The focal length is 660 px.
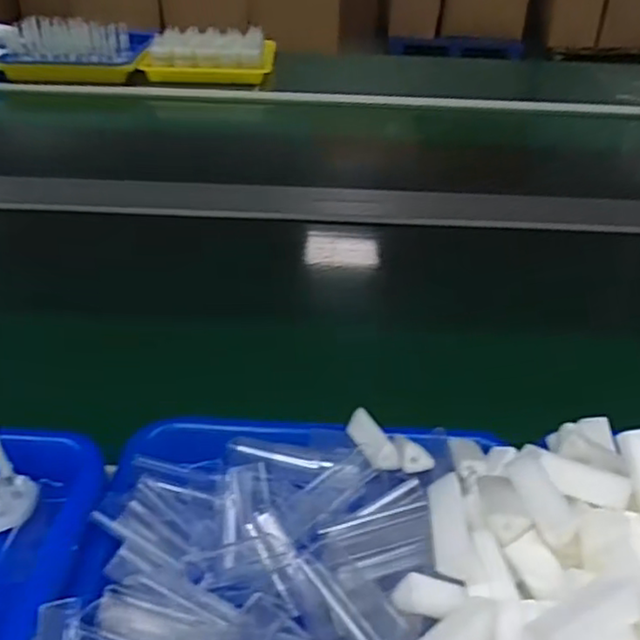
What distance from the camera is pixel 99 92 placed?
49.34 inches

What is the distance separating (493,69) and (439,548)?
1603mm

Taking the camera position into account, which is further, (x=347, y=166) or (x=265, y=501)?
(x=347, y=166)

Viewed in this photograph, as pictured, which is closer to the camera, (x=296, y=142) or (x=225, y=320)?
(x=225, y=320)

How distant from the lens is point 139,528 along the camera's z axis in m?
0.349

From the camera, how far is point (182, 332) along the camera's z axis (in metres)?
0.665

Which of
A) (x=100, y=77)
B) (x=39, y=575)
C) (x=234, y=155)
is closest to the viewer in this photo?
(x=39, y=575)

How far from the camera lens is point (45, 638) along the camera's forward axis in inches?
11.65

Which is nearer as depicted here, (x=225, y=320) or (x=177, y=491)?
(x=177, y=491)

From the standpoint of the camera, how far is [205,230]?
2.228 ft

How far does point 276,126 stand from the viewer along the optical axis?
1.459 m

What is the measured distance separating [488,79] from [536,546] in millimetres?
1572

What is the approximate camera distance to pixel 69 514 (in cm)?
35.4

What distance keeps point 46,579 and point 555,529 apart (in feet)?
0.814

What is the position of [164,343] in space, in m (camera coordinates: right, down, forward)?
(-0.154, 0.023, 0.651)

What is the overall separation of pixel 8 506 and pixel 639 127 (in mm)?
1256

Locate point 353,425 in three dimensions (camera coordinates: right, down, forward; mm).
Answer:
(21, 66, 412)

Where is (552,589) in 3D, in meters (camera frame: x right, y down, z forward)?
(0.104, 0.121, 0.296)

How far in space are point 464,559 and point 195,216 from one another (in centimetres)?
46.9

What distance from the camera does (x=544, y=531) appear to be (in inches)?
11.95

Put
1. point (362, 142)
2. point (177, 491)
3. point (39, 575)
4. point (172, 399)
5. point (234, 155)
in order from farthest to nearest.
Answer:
point (362, 142), point (234, 155), point (172, 399), point (177, 491), point (39, 575)

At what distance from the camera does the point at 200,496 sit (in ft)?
1.241

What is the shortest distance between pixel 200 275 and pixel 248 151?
34.78 inches
